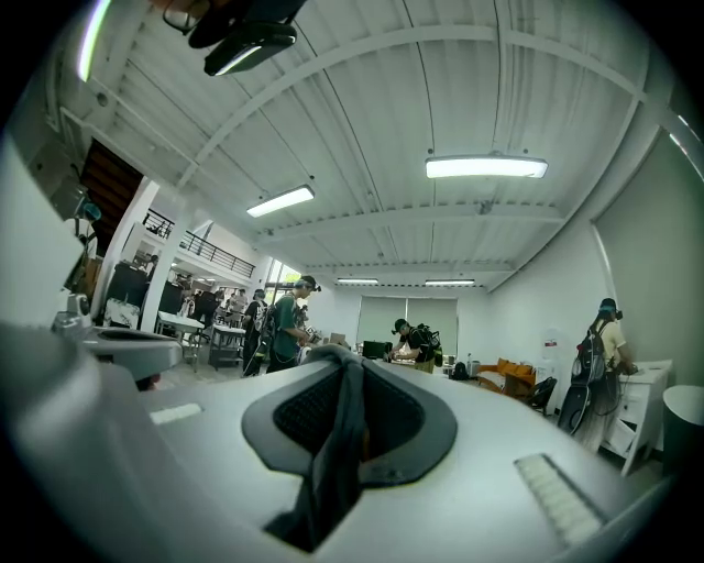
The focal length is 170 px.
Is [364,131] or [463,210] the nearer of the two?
[364,131]

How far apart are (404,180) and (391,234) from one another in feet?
3.736

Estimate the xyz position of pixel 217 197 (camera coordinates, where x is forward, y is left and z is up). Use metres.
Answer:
(2.178, 2.315, 1.361)

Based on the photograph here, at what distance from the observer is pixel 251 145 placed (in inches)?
54.11

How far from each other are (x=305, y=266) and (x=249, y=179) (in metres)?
3.029

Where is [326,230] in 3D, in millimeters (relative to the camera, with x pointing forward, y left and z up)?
(2610, 452, 767)

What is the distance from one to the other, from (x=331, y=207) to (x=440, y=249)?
216.1 centimetres

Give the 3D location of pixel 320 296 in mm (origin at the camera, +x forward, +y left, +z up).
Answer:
(5518, 1130, -632)

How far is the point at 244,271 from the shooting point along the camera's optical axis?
5003 millimetres

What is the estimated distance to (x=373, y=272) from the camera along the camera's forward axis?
13.488ft

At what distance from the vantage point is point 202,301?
250.7 centimetres

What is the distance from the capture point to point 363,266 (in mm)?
4235

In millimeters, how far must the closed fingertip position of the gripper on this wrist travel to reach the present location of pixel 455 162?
1651

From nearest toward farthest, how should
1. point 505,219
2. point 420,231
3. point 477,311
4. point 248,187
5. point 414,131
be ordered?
point 414,131 → point 505,219 → point 248,187 → point 420,231 → point 477,311

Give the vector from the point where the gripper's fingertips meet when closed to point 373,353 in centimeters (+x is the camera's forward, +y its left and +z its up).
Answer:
(233.8, -30.8, -113.0)

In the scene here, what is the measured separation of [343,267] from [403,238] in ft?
6.654

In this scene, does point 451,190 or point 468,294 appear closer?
point 451,190

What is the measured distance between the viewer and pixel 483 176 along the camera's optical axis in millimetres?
1390

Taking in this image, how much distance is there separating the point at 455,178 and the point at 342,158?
1.275m

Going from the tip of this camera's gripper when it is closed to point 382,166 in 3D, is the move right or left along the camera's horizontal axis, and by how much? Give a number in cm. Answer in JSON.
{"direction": "right", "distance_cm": 31.2}

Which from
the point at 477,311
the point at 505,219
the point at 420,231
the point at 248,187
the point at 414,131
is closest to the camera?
the point at 414,131

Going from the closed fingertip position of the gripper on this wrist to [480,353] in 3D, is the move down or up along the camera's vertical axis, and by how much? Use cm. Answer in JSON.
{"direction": "down", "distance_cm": 206.7}

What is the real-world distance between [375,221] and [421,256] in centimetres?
160.6

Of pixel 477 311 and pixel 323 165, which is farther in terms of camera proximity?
pixel 477 311

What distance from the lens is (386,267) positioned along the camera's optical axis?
13.088 feet

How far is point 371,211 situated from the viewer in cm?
232.8

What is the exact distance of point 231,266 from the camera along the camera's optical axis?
4778 mm
